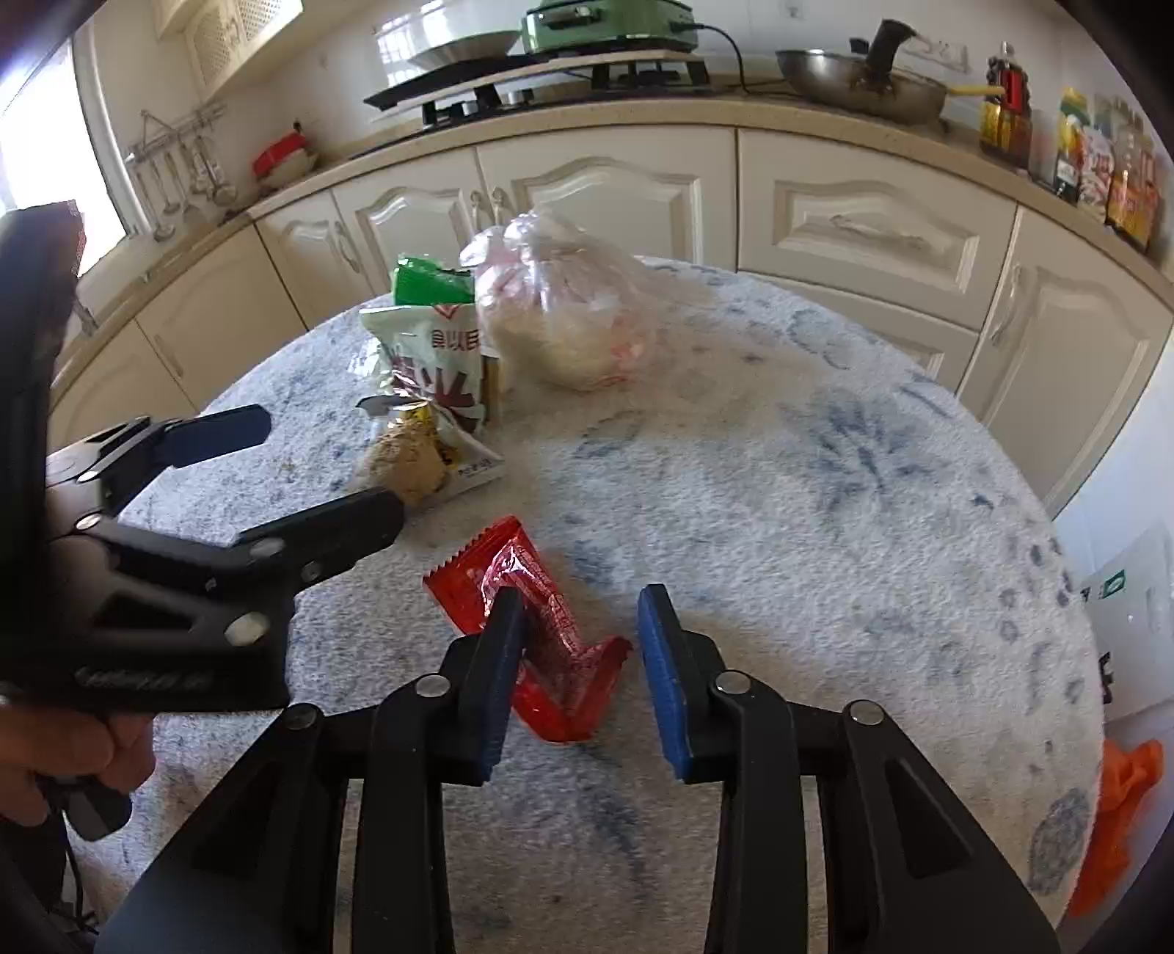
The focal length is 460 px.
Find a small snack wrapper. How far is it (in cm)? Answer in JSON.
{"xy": [422, 455], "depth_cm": 15.2}
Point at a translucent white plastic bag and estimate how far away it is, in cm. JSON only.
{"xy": [569, 310], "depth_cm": 16.4}
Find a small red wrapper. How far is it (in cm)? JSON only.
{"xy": [564, 684], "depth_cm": 10.9}
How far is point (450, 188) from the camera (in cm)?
63.7
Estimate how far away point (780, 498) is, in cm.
14.1
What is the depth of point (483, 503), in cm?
16.1
